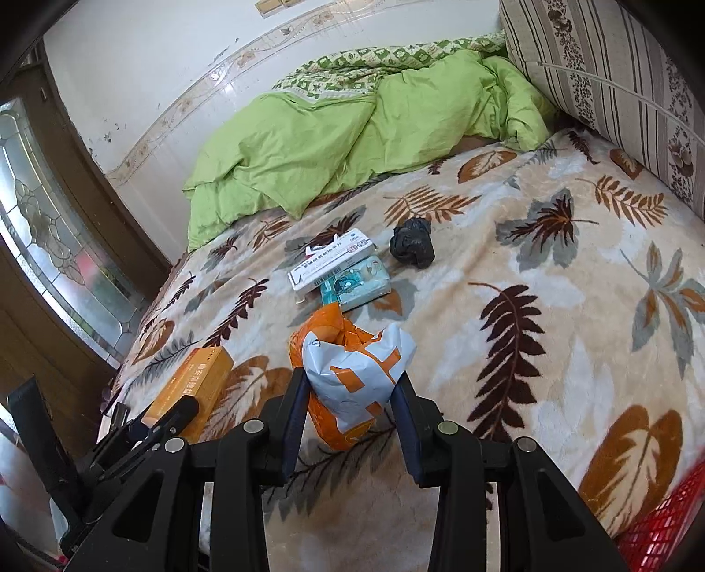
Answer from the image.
The spot at (475, 337) — depth (cm)?
20.6 cm.
Tell me how far into the scene the spot at (150, 292) sits, measured from the camera. (Unit: cm)
95.9 cm.
I want to know how far the spot at (197, 161) is from the camera. (Unit: cm)
71.6 cm.
The spot at (452, 130) from the spot at (475, 337), distance (cm)?
49.6 cm.
